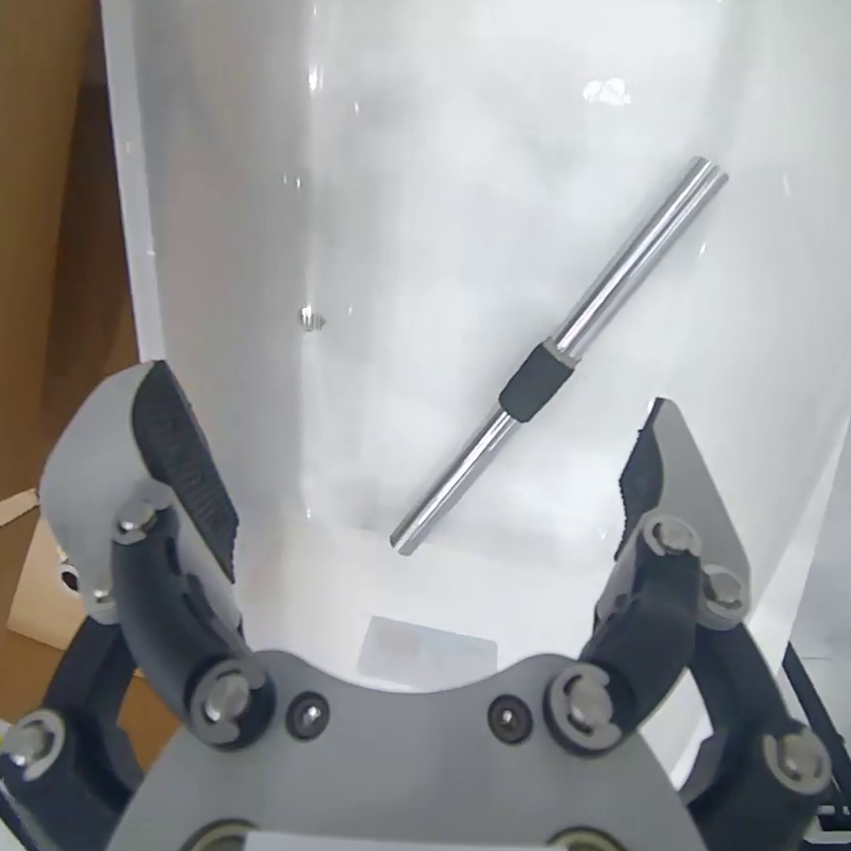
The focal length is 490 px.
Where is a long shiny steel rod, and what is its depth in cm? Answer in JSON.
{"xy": [701, 182], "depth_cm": 18.0}
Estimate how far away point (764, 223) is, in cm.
18.6
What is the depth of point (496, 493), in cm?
25.9
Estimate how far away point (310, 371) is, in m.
0.251
